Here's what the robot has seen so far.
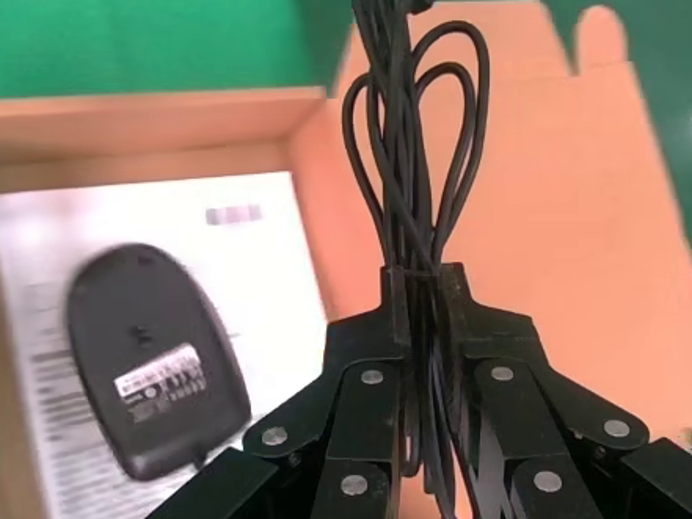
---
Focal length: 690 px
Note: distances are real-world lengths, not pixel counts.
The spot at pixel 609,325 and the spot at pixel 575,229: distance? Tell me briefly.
2.3 inches or so.
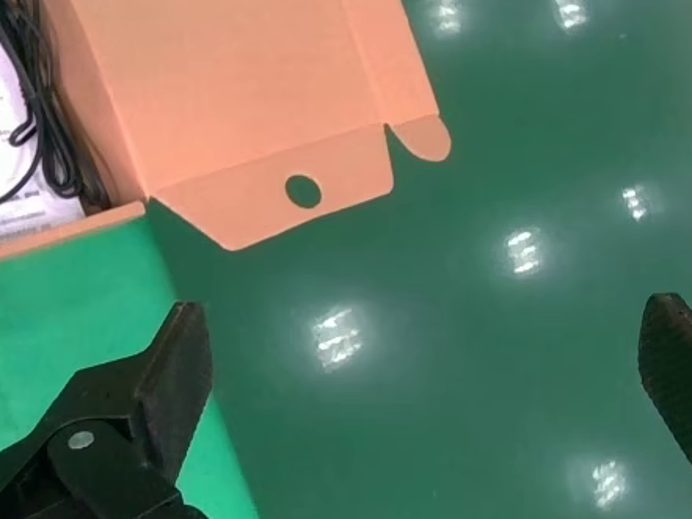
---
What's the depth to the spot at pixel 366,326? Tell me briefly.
It's roughly 17.9 inches from the lens.
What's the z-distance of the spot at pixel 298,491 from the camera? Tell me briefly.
It's about 16.2 inches away.
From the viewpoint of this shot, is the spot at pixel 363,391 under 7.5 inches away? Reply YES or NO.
NO
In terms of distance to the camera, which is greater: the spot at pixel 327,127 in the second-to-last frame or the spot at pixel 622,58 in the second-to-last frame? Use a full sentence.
The spot at pixel 622,58 in the second-to-last frame lies farther out.
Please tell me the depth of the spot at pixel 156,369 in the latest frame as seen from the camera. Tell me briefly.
4.8 inches, roughly.
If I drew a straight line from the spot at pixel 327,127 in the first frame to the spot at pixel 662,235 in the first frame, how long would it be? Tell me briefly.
The distance is about 9.0 inches.
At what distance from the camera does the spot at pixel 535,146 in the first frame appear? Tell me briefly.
I'd say 15.3 inches.
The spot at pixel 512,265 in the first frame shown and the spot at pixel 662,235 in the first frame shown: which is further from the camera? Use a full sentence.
The spot at pixel 662,235 in the first frame shown is deeper.
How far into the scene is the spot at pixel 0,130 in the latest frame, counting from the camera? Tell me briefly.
Roughly 14.9 inches.
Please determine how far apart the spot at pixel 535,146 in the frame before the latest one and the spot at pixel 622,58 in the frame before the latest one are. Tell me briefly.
It comes to 4.5 inches.
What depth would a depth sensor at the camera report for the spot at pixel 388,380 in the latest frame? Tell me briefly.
Around 18.1 inches.
